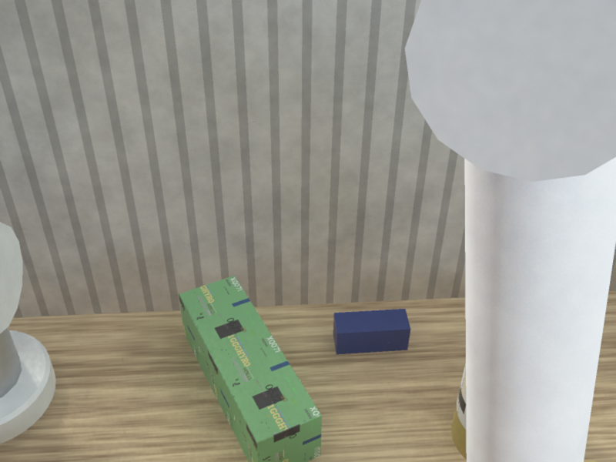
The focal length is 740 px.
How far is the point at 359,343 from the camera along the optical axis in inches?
32.63

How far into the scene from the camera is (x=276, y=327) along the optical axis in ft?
2.85

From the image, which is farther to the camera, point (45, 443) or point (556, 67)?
point (45, 443)

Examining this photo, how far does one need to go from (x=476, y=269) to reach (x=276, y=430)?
448mm

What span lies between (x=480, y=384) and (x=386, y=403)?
0.49 meters

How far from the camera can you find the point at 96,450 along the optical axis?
0.74 meters

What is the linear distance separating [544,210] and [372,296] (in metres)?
0.89

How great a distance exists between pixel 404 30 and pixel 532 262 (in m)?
0.64

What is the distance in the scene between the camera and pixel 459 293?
1128 millimetres

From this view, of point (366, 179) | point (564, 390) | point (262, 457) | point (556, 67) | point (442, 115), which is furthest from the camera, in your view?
point (366, 179)

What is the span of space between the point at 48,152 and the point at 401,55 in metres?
0.45

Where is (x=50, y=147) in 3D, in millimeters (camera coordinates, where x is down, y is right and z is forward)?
(-103, -318, 908)

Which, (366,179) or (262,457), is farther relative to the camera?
(366,179)

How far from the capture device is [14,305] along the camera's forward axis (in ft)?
2.31

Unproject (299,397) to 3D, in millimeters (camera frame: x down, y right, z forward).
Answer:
(160, -8, 708)

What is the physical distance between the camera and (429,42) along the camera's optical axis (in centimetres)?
20.9

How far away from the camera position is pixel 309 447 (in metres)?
0.72

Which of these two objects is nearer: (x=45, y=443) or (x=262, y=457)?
(x=262, y=457)

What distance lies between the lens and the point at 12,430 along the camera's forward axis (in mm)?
738

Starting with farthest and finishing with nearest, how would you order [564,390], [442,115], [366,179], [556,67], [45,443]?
1. [366,179]
2. [45,443]
3. [564,390]
4. [442,115]
5. [556,67]

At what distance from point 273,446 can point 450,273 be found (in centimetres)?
49.9

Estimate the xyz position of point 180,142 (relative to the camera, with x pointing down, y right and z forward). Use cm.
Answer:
(-11.1, -15.9, 91.6)

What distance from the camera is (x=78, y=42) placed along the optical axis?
2.699 feet
